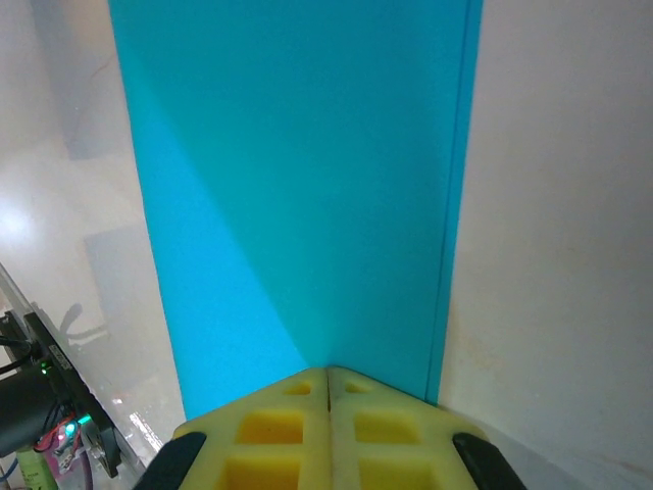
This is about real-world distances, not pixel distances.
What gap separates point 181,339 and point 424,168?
4.76 inches

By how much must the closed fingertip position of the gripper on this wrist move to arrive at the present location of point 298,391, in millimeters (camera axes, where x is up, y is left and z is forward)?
(4, 7, -13)

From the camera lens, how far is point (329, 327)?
8.6 cm

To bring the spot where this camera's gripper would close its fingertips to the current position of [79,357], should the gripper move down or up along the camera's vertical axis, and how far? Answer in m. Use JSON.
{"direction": "down", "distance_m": 0.058}

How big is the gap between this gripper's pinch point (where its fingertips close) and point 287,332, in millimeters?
17

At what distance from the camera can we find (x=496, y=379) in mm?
63

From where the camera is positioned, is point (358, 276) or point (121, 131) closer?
point (358, 276)

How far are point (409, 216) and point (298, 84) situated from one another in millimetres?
31

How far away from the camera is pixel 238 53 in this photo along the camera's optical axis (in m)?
0.079

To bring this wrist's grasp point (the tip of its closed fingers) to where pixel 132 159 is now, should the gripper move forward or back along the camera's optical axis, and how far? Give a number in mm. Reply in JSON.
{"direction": "forward", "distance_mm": 36}

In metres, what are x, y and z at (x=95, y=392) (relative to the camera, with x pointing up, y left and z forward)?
(-0.119, 0.184, 0.319)

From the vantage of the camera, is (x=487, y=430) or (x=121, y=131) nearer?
(x=487, y=430)

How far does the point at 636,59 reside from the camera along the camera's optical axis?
40 mm

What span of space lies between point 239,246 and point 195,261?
0.027 m

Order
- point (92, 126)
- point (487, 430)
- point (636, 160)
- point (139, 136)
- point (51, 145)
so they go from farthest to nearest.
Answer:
point (51, 145) → point (92, 126) → point (139, 136) → point (487, 430) → point (636, 160)

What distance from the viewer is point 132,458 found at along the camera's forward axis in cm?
30.3

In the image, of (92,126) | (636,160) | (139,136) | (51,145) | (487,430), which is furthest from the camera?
(51,145)

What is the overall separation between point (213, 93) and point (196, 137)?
0.046ft

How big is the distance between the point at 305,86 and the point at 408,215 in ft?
0.096

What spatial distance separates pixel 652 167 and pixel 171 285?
0.133 m

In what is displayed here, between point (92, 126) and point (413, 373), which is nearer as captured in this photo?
point (413, 373)

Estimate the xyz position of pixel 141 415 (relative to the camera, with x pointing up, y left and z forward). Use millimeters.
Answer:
(-101, 108, 234)

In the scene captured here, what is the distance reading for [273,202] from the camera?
3.35 inches

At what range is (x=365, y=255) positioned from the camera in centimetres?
7.2

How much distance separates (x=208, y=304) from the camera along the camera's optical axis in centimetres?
12.3

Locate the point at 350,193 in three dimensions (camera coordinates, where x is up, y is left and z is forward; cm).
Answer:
(0.9, -0.5, 7.0)

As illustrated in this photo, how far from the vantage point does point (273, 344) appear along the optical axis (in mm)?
103
